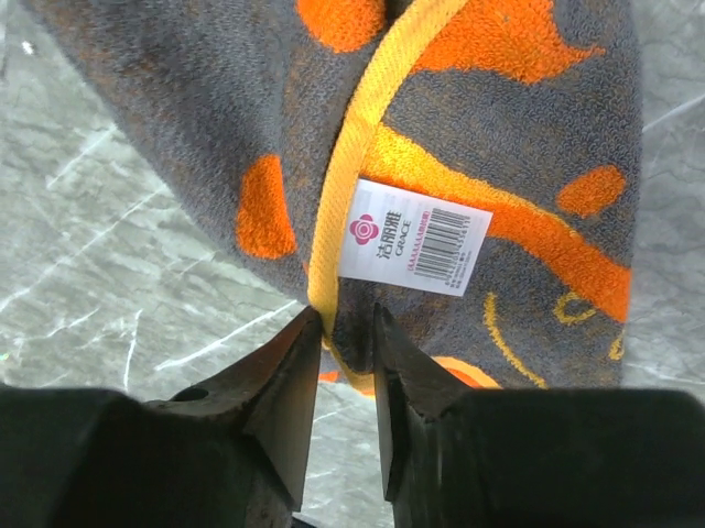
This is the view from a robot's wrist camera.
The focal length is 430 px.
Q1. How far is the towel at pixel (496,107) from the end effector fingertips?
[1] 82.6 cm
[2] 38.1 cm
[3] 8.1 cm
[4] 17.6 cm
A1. 3

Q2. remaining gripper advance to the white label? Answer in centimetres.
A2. 1.8 cm

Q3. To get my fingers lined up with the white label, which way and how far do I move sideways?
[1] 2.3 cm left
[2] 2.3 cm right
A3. 2

